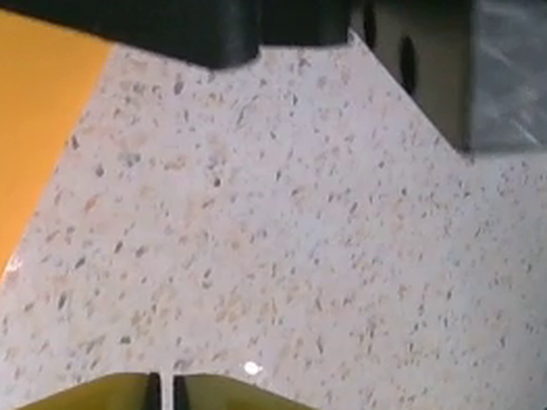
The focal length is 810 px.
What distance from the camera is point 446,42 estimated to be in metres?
0.076

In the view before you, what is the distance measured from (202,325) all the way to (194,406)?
0.117m

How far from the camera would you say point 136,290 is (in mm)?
177

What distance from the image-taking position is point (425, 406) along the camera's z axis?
0.306 metres

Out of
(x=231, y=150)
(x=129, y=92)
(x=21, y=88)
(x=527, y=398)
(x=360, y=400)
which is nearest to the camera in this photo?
(x=21, y=88)

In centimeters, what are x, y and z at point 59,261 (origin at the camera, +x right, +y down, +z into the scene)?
(-4.2, 1.1, 15.8)

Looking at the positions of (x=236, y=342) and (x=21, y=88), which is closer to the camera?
(x=21, y=88)

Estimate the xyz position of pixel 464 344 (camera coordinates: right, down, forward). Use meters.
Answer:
(0.069, 0.050, 0.319)

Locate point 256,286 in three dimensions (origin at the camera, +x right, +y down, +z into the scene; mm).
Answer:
(-5, 20, 211)

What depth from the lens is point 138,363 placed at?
0.605 feet

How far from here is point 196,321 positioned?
19.6cm

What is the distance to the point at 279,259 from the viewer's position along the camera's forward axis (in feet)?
0.705

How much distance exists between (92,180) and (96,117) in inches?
0.50

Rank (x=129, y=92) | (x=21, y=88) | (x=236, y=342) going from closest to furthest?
(x=21, y=88) < (x=129, y=92) < (x=236, y=342)

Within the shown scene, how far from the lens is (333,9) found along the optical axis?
91 millimetres

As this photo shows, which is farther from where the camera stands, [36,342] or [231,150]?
[231,150]

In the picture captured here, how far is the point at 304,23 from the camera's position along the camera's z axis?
91mm

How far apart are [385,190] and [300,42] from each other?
157mm

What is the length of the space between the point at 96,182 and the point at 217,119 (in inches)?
1.38

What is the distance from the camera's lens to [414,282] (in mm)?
276

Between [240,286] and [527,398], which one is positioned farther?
[527,398]

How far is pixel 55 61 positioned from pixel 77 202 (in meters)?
0.030

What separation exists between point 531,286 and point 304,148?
18.1 cm
